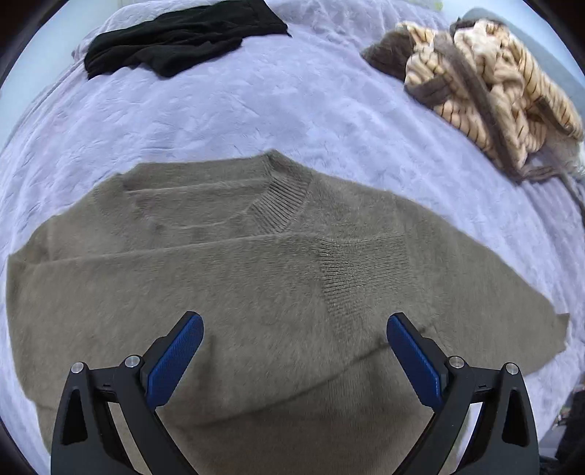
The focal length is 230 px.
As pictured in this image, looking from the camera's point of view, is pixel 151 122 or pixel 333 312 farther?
pixel 151 122

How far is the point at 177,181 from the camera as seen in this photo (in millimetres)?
162

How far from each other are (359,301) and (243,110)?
220mm

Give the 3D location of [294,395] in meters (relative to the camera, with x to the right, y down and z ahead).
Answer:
(0.001, 0.098, 0.128)

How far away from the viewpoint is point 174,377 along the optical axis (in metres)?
0.073

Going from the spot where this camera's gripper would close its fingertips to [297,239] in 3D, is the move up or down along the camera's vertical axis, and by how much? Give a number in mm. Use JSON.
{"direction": "up", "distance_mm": 41}

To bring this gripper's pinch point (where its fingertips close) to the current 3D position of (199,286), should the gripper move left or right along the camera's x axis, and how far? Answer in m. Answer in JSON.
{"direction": "left", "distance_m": 0.063}

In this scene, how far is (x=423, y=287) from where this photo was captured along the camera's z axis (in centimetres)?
16.7

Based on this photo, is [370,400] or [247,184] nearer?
[370,400]

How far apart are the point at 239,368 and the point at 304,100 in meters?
0.277

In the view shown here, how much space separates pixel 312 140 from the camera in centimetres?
20.3

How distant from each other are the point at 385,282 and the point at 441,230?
0.296 ft

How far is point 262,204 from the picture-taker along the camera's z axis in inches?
6.69

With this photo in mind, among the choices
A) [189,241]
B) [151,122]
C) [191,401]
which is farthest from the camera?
[151,122]

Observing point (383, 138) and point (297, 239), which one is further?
point (383, 138)

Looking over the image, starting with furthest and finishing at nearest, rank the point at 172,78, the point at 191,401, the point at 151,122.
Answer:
the point at 172,78 > the point at 151,122 > the point at 191,401

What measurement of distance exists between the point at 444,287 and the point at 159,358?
0.213 meters

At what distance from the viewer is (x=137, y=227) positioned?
0.147 metres

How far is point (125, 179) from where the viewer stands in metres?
0.147

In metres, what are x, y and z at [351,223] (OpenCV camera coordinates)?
(0.047, -0.020, 0.176)

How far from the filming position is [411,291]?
0.539 feet

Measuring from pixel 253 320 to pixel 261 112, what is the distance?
0.205 meters

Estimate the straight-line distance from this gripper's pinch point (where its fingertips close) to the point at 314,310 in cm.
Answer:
2.5

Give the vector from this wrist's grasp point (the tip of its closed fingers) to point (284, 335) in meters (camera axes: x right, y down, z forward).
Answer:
(-0.005, 0.022, 0.010)

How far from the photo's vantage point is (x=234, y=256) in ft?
0.505

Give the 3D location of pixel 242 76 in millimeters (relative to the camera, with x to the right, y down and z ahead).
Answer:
(-68, -234, 236)

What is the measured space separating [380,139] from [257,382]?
10.30 inches
